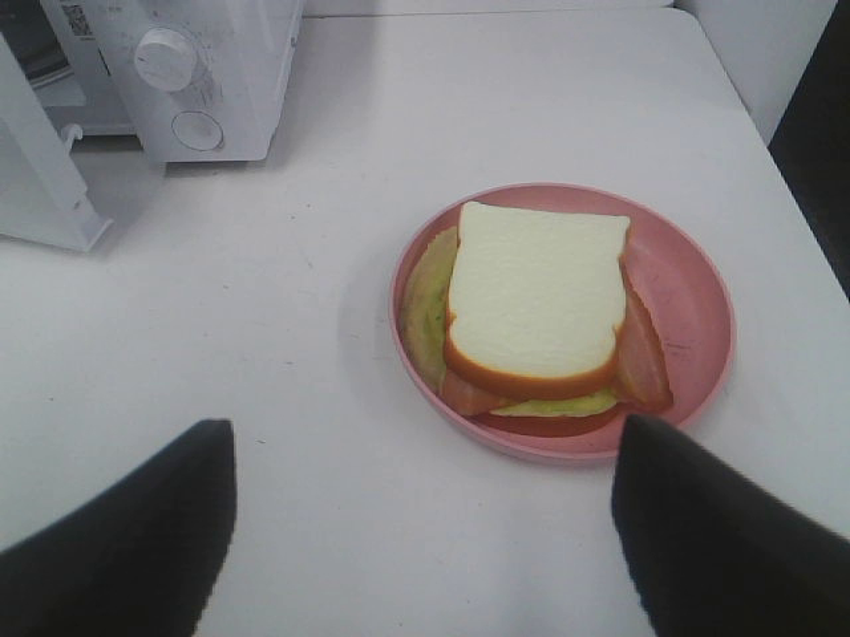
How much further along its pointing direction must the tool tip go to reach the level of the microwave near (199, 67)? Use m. 0.382 meters ahead.
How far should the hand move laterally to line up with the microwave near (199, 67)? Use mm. Estimate: 145 millimeters to the left.
